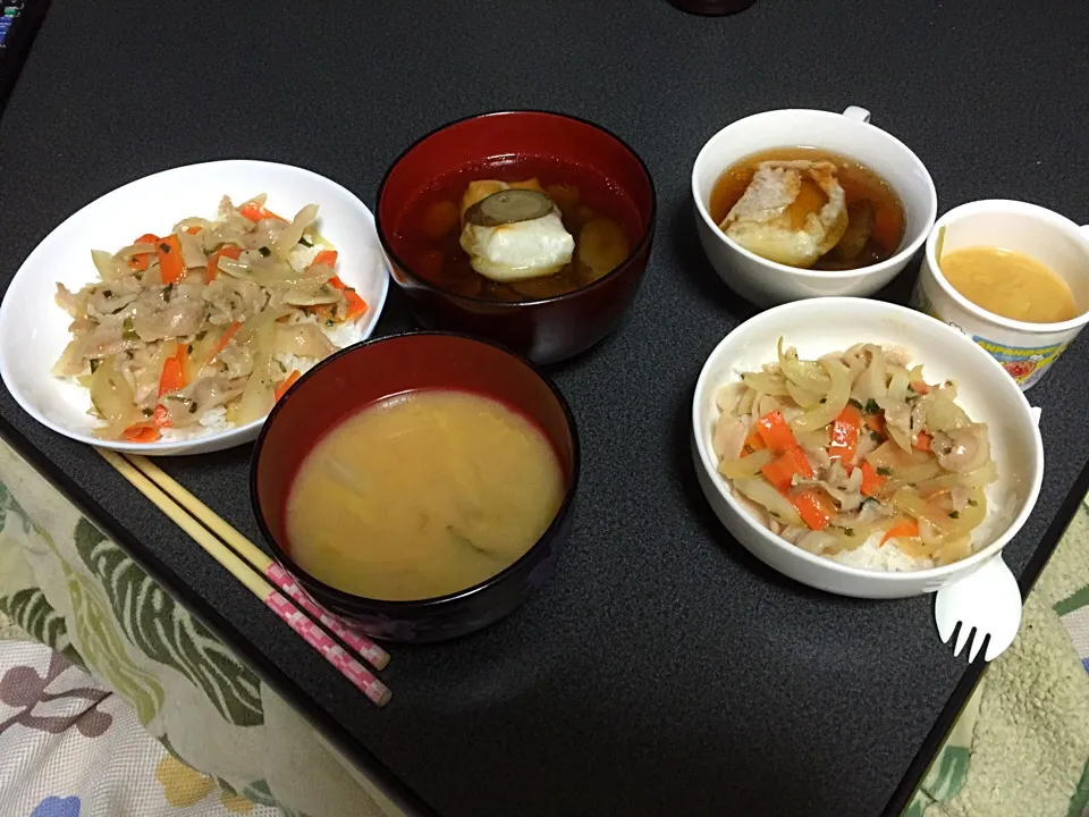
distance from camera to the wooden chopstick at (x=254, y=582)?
47.6 centimetres from the camera.
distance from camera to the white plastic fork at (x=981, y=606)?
46.6 centimetres from the camera.
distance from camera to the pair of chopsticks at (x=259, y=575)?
48.0 centimetres from the camera.
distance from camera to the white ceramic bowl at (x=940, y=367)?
51.4 centimetres from the camera.
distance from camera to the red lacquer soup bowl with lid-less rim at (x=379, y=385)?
49.0 centimetres from the camera.
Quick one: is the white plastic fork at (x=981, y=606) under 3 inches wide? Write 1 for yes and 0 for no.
1
